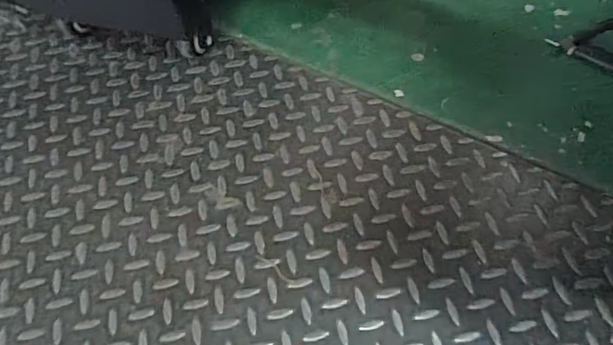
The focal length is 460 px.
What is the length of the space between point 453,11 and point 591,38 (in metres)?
0.22

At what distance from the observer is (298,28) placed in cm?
76.6

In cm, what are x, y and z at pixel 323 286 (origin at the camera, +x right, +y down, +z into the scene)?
(2.1, 13.1, 53.6)

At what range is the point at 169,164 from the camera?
2.128 ft

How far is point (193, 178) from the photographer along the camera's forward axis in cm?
63.2

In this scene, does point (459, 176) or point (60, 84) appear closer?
point (459, 176)

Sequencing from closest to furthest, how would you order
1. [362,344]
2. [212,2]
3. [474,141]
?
[362,344] < [474,141] < [212,2]

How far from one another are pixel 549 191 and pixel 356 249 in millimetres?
257

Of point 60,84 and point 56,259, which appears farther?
point 60,84

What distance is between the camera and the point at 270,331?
518mm

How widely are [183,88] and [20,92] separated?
25.7cm

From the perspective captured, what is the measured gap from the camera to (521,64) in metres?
0.67

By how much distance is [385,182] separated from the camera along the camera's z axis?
0.59 m

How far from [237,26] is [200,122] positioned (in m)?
0.20

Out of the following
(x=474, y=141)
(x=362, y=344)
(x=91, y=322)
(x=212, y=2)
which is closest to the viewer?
(x=362, y=344)

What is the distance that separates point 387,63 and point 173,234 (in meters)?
0.40

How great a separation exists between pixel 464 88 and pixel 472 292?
304 millimetres

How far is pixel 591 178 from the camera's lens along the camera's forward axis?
56.3 cm

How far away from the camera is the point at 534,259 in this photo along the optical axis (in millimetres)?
519

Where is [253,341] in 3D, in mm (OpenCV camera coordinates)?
(-56, 184, 517)

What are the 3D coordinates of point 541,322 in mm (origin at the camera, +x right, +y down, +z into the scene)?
(254, 162, 484)

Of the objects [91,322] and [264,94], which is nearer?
[91,322]

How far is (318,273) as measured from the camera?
545 mm
